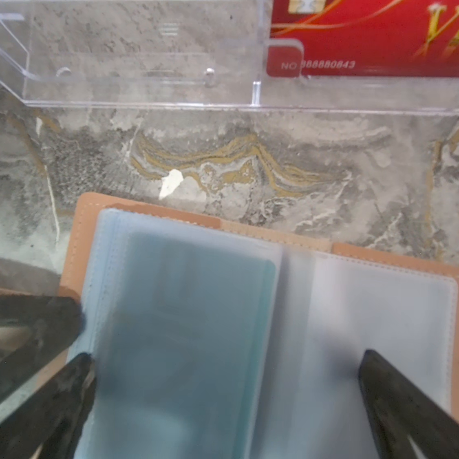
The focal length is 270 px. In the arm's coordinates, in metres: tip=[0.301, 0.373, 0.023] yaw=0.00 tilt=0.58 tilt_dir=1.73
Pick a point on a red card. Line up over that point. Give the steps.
Red card: at (404, 26)
Going straight down, the gripper lands at: (223, 365)
Offset right in the picture ≈ 0.060 m
Offset up in the picture ≈ 0.106 m
Picture right, in the arm's axes = (cos(yaw), sin(yaw)) = (cos(0.00), sin(0.00)) = (1.000, 0.000)
Picture up, in the arm's axes = (-sin(yaw), cos(yaw)) = (0.000, 1.000)
Move = offset right × picture right + offset up × picture up = 0.060 × (1.000, 0.000) + 0.106 × (0.000, 1.000) = (0.060, 0.106) m
New position = tip + move = (0.301, 0.373) + (0.060, 0.106) = (0.361, 0.479) m
Length of the move = √(0.060² + 0.106²) = 0.122 m
Lined up to begin with (within 0.02 m)? 0.122 ≥ 0.02, so no
